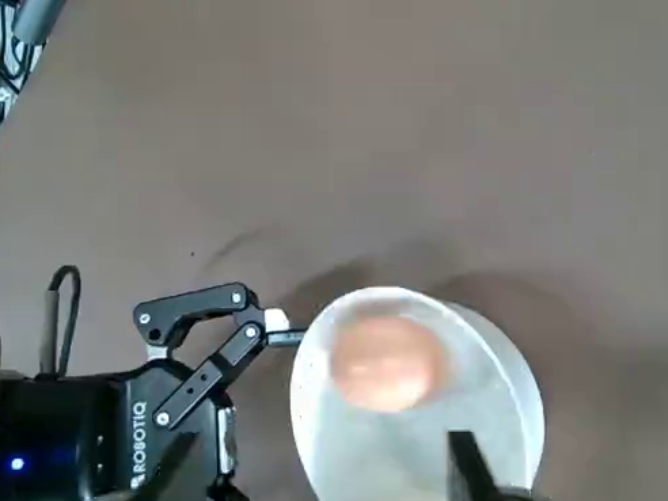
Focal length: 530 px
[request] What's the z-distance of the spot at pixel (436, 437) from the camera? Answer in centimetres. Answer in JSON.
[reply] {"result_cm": 23.9}
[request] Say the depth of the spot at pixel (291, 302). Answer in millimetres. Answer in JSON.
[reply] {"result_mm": 331}
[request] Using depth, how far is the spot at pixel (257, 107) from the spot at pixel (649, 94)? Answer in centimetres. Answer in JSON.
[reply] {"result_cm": 23.2}
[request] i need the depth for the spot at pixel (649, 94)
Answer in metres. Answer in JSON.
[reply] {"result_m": 0.193}
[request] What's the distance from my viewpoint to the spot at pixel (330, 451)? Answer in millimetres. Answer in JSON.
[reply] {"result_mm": 258}
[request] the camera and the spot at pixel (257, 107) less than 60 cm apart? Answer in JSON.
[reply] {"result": true}
